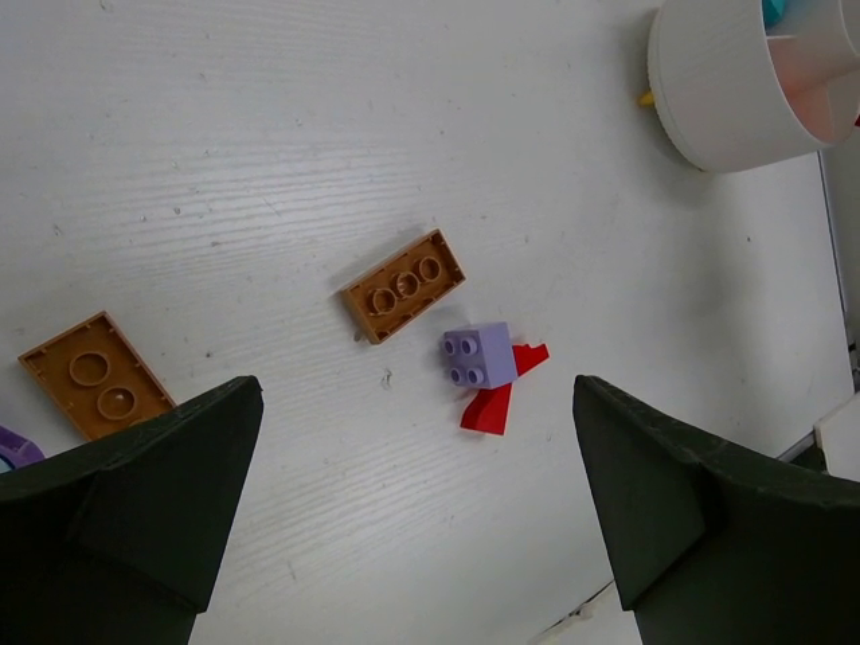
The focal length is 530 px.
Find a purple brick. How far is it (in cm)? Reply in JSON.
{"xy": [479, 350], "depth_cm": 26.9}
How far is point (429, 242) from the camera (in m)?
0.280
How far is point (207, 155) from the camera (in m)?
0.230
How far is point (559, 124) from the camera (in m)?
0.347
